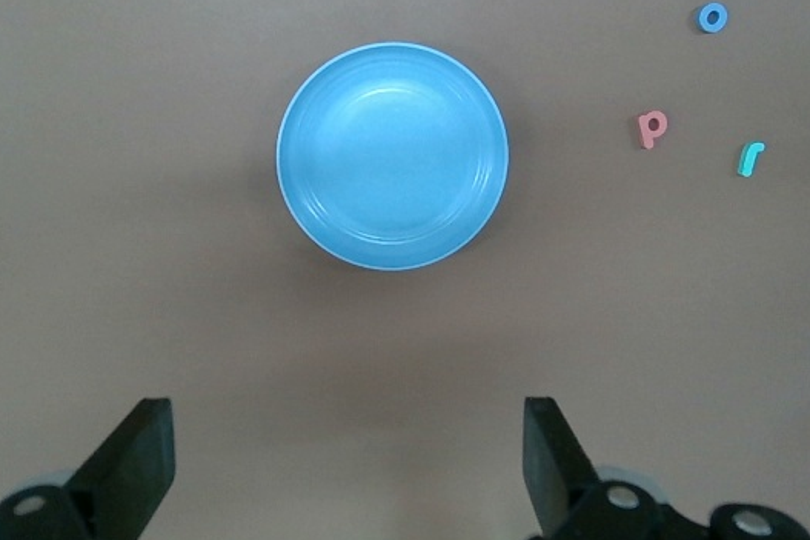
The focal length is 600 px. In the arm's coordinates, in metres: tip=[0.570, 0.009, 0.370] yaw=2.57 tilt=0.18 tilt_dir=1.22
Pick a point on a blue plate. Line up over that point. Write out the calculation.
Blue plate: at (391, 143)
Where the gripper would land: (358, 147)
Gap right in the image ≈ 0.029 m
Gap up in the image ≈ 0.002 m
Image right, in the arm's axes = (cos(yaw), sin(yaw)) = (cos(2.57), sin(2.57)) = (-0.841, 0.541)
Image up, in the arm's axes = (-sin(yaw), cos(yaw)) = (-0.541, -0.841)
Move = gap right × image right + gap up × image up = 0.029 × (-0.841, 0.541) + 0.002 × (-0.541, -0.841) = (-0.025, 0.014) m
New position = tip + move = (0.570, 0.009) + (-0.025, 0.014) = (0.545, 0.023) m
Length of the move = √((-0.025)² + 0.014²) = 0.029 m
Lined up before the move (within 0.02 m)? 0.029 ≥ 0.02, so no
